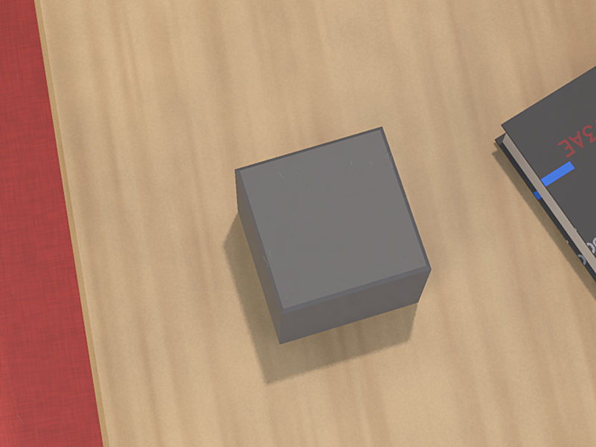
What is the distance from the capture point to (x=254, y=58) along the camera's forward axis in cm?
51.7

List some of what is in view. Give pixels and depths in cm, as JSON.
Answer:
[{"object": "block", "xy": [331, 235], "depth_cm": 45.5}]

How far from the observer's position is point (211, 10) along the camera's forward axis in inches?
20.54

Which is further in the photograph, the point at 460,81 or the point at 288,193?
the point at 460,81

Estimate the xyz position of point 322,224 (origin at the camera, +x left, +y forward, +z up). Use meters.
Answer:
(-0.007, 0.455, 0.000)

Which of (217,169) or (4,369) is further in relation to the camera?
(4,369)

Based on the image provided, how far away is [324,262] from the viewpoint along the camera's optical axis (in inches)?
17.81

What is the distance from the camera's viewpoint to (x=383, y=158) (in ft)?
1.51

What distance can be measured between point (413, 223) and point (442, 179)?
54 mm

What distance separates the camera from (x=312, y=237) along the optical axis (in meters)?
0.45

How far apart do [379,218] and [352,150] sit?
2.2 centimetres

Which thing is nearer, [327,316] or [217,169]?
[327,316]

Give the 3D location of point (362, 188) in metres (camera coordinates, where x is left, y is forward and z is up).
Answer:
(-0.019, 0.459, 0.010)

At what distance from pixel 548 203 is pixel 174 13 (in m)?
0.14

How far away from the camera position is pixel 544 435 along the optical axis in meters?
0.48

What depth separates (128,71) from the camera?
515 millimetres

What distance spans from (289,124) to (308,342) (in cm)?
7.2

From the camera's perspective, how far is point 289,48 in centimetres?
51.8
